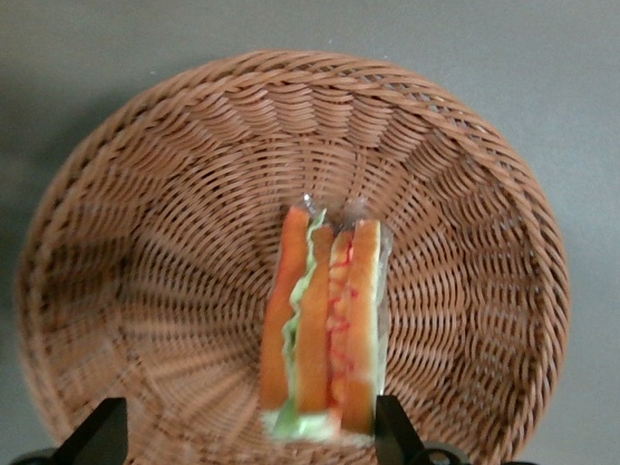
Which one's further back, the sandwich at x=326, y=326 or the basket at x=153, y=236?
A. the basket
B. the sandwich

A. the basket

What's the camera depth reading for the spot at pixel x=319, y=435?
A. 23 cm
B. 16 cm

B. 16 cm

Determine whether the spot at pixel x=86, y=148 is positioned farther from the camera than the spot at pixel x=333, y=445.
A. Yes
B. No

B. No

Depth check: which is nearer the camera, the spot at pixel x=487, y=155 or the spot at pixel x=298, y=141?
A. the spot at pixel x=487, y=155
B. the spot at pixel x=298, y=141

A. the spot at pixel x=487, y=155

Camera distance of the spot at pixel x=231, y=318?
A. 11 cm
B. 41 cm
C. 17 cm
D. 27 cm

D. 27 cm

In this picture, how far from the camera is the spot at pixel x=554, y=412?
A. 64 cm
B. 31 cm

B. 31 cm

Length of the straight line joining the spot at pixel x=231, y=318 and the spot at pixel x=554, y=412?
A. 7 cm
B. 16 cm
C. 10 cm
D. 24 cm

D. 24 cm

